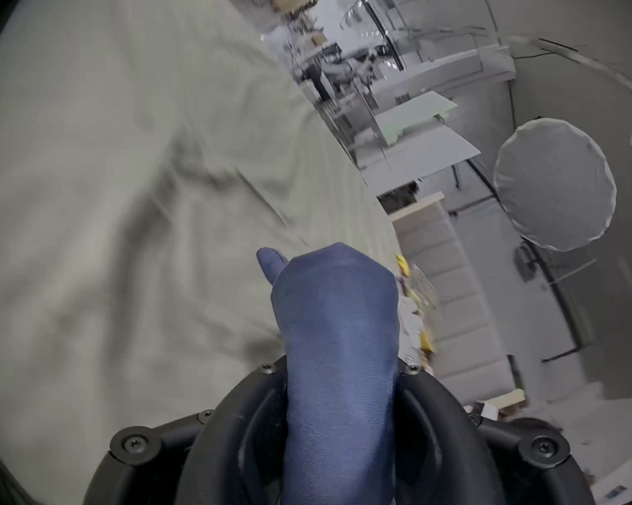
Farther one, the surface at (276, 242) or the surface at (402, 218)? The surface at (402, 218)
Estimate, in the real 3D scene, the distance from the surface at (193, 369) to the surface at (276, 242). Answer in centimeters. ~20.3 centimetres
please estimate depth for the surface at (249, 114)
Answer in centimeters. ~38.0 centimetres
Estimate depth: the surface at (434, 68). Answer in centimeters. ~398.3 centimetres
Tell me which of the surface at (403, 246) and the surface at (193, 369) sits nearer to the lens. The surface at (193, 369)
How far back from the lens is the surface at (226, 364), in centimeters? ~18.7 centimetres
